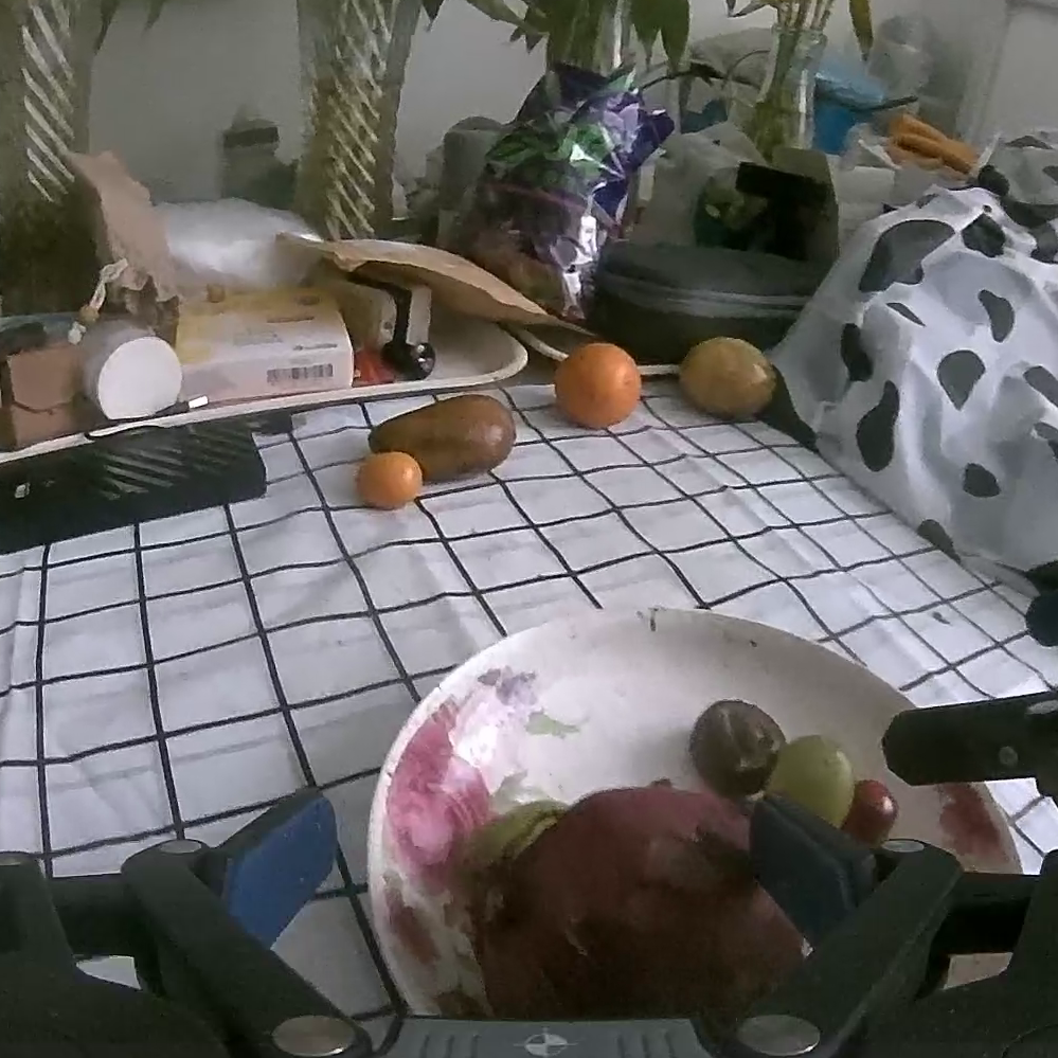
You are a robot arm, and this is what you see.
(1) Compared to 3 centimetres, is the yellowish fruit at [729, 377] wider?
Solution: yes
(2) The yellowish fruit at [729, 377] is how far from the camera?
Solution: 48.7 centimetres
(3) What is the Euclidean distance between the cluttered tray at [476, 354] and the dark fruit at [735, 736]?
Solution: 36.6 centimetres
